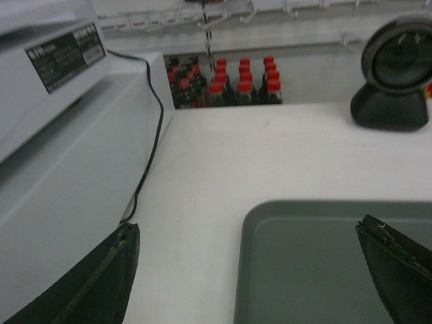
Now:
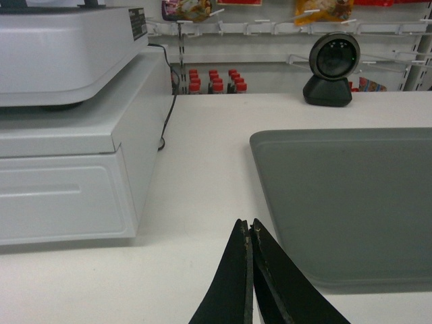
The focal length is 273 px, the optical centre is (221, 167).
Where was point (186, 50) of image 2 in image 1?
[214, 35]
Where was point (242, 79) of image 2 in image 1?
[277, 74]
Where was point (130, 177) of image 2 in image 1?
out of view
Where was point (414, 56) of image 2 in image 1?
out of view
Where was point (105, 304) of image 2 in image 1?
out of view
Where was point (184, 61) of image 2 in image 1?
[212, 49]
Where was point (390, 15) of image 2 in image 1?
out of view
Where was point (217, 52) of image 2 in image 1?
[251, 35]
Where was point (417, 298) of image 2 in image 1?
out of view
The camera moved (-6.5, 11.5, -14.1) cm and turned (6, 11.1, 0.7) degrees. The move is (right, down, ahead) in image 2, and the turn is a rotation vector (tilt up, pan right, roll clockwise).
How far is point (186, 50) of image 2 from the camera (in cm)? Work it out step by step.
In image 1: (214, 35)
Lens distortion: small
Without the rotation = (214, 35) rotated by (-6, -11.1, -0.7) degrees = (160, 66)
Shift in x = 160 − 186 = -26 px
Pixels from centre = 160 − 221 = -61 px
Depth = (focal length × move right − pixels from centre × move ahead) / shift = (273 × (-6.5) − (-61) × (-14.1)) / (-26) = (-1774.5 − 860.1) / (-26) = -2634.6 / (-26) = 101.3 cm
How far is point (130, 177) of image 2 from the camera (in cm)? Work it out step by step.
In image 1: out of view, so can't triangulate
Depth ≈ 21.6 cm
